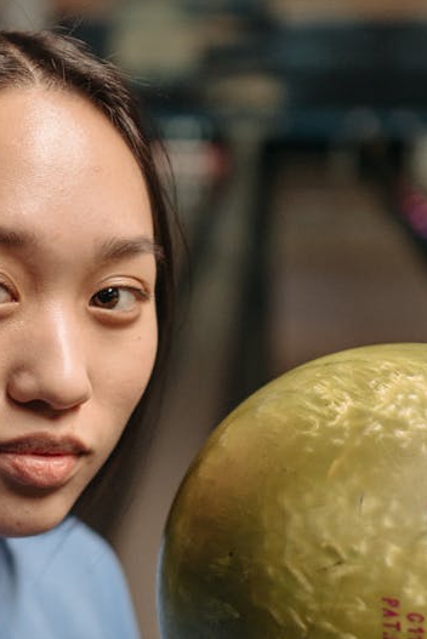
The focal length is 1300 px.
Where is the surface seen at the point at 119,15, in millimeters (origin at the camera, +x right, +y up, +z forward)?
(-847, 2697, 11922)

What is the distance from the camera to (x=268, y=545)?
26.6 inches

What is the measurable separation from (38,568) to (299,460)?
1.18ft

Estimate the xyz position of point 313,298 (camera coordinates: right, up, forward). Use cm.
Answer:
(51, 10, 672)

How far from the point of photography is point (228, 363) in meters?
5.26

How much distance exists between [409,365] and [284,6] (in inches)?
457

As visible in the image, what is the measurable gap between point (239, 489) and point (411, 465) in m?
0.10

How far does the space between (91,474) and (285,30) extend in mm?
11533

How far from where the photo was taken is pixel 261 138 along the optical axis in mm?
12325

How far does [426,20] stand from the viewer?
11.8 m

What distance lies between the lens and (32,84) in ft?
2.53

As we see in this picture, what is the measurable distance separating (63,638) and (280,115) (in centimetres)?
1151

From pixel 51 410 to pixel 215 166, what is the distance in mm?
10031

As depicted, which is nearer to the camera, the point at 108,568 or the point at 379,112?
the point at 108,568

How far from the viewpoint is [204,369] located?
16.9 feet

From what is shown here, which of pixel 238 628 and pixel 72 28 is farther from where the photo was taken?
pixel 72 28

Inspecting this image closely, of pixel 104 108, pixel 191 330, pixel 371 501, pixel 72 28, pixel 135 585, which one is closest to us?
pixel 371 501

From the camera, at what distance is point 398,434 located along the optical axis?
685 mm

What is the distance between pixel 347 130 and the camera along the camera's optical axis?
12272 millimetres

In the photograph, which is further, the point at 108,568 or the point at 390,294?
the point at 390,294

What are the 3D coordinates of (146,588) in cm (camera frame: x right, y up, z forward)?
(-16, -65, 308)

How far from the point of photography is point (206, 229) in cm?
852

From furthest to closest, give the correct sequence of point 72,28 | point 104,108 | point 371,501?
point 72,28 > point 104,108 > point 371,501
